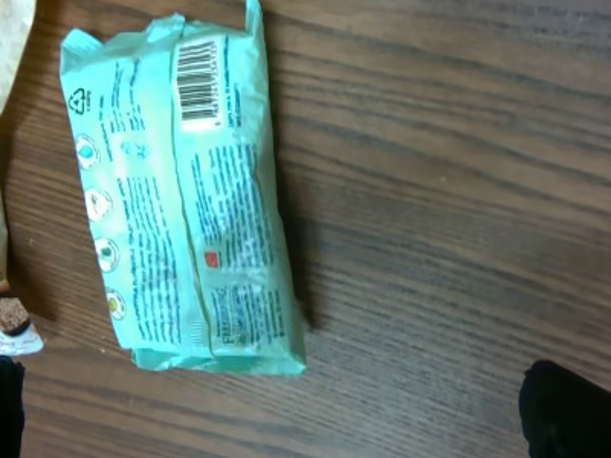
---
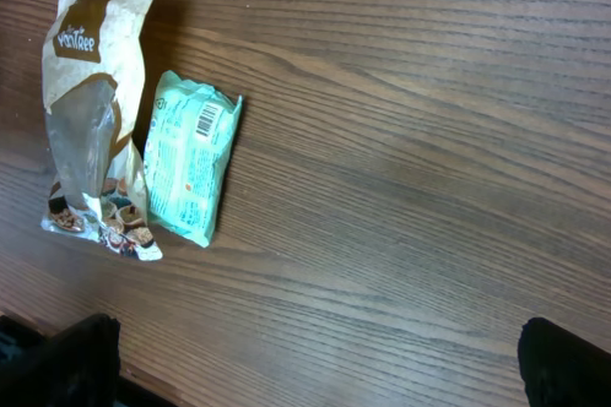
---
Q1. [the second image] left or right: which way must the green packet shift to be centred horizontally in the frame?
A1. Right.

